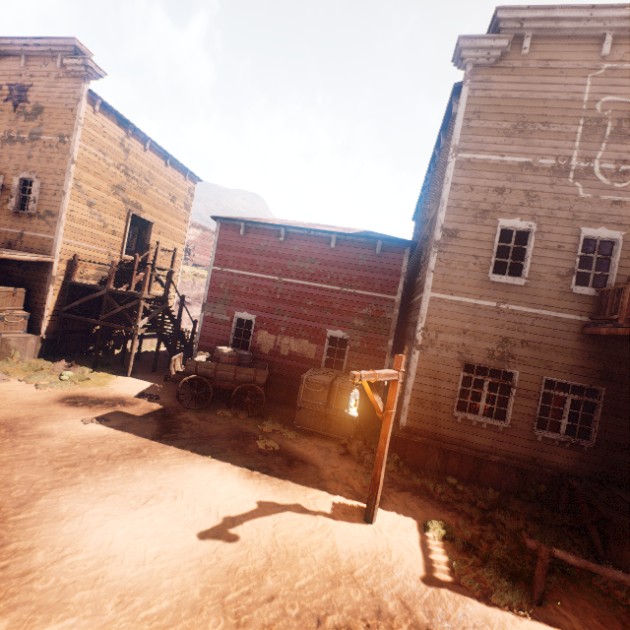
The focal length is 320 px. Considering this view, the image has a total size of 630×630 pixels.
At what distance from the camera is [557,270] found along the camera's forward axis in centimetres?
834

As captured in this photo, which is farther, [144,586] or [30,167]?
[30,167]

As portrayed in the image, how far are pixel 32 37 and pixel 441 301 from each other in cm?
1901

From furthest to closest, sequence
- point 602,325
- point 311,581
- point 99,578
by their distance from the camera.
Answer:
point 602,325, point 311,581, point 99,578

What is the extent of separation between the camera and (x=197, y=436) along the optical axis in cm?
864

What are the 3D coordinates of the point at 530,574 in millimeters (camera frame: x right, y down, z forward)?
(3849, 4641, 5637)

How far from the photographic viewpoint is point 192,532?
205 inches

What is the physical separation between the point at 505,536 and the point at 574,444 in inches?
133

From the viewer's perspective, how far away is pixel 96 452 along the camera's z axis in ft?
23.0

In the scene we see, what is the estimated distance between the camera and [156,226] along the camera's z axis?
1781cm

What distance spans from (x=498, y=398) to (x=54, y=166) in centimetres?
1825

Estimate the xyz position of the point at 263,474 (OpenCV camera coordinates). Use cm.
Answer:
(-120, 372, 732)

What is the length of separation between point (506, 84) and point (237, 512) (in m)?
12.5

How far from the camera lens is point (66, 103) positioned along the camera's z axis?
42.2 ft

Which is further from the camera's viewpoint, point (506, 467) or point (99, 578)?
point (506, 467)

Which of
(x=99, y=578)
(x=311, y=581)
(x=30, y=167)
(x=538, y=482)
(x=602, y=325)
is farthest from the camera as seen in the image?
(x=30, y=167)

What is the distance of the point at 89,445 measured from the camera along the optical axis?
7.21 metres

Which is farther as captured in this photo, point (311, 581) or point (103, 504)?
point (103, 504)

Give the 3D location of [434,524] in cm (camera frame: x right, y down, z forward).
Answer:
(246, 430, 647)

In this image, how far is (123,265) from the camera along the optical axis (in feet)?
51.0

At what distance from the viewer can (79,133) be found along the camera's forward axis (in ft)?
41.9

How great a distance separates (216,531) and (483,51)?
1303 cm

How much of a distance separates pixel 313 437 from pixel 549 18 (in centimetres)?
1340
